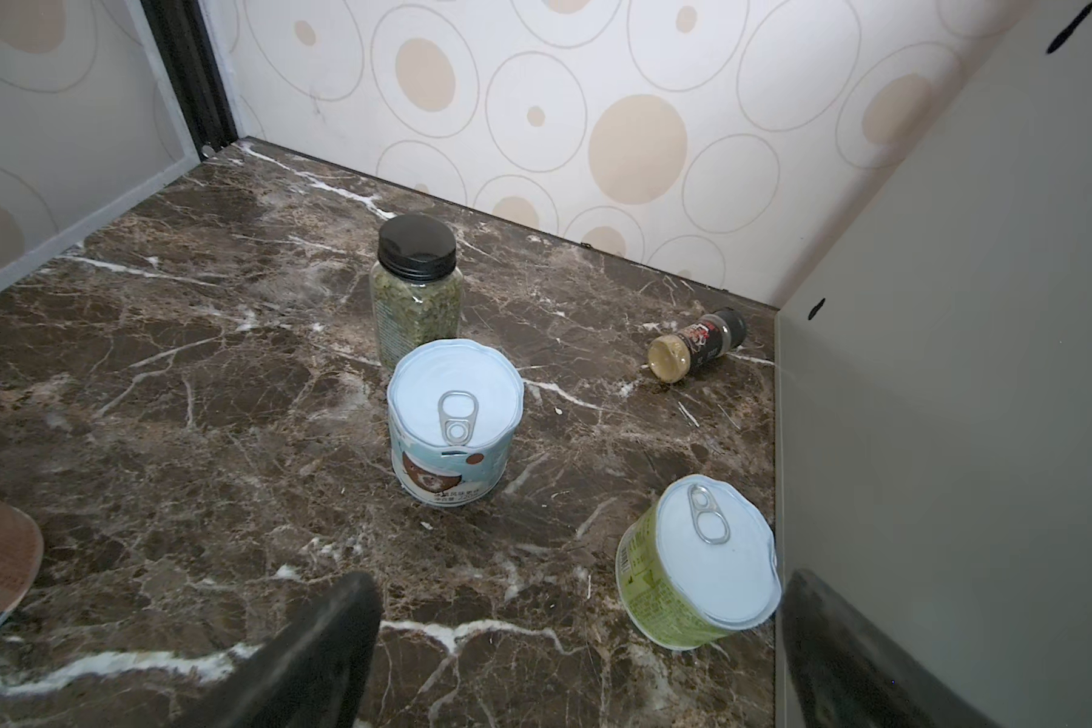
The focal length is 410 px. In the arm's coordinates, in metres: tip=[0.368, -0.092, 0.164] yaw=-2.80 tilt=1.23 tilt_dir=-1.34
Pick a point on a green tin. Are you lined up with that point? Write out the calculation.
Green tin: at (699, 568)
Going straight down, the gripper lands at: (477, 694)
Error right in the picture ≈ 0.099 m
Error up in the picture ≈ 0.045 m
Picture right, in the arm's axes = (cos(yaw), sin(yaw)) = (cos(-2.80), sin(-2.80)) = (-0.942, -0.335)
Picture up, in the arm's axes = (-sin(yaw), cos(yaw)) = (0.335, -0.942)
Move = error right * picture right + error up * picture up = 0.099 * (-0.942, -0.335) + 0.045 * (0.335, -0.942) = (-0.078, -0.076) m
New position = tip + move = (0.368, -0.092) + (-0.078, -0.076) = (0.290, -0.168) m
Length of the move = sqrt((-0.078)^2 + (-0.076)^2) = 0.109 m
Lined up (within 0.02 m)? 0.109 >= 0.02, so no
